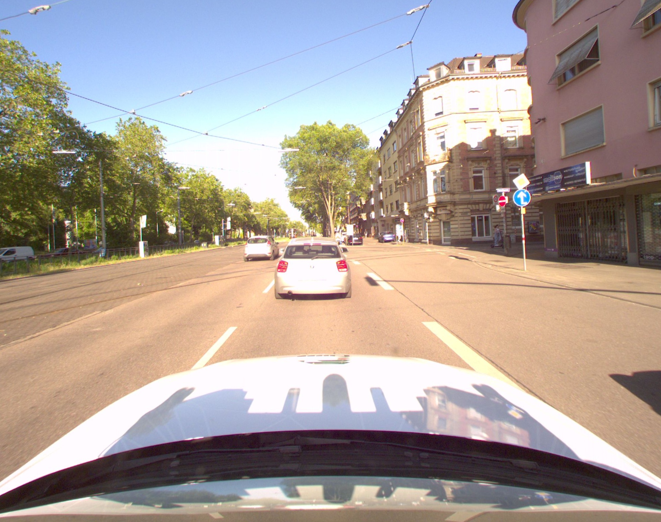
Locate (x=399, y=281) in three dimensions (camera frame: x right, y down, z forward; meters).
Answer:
(2.01, 0.59, 9.94)

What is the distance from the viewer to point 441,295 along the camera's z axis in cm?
791

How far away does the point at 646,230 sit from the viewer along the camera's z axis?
1166 centimetres

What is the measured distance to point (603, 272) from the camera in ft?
35.0

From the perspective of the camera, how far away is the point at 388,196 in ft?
172

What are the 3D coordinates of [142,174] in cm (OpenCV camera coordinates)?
(-2513, -1134, 4203)

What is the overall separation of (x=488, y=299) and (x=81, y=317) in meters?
8.33

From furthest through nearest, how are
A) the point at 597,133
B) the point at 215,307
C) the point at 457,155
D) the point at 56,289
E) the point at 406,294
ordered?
1. the point at 457,155
2. the point at 597,133
3. the point at 56,289
4. the point at 406,294
5. the point at 215,307

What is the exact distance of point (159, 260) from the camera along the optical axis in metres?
22.7

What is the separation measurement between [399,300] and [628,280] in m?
6.68

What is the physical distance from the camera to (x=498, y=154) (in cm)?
3020

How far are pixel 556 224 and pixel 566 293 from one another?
975cm

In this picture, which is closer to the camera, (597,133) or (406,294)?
(406,294)

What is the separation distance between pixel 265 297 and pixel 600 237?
45.5 feet

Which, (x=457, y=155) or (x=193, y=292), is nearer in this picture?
(x=193, y=292)

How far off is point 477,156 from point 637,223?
20.3m

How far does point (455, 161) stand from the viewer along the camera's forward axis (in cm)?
3034

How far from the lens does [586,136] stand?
13.7 m

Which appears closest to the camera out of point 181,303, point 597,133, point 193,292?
point 181,303

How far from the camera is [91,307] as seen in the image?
23.4 ft

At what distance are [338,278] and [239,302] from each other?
7.71 feet

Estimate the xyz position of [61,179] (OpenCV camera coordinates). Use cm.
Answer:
(-2662, -793, 3089)

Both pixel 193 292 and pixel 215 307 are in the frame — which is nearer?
pixel 215 307
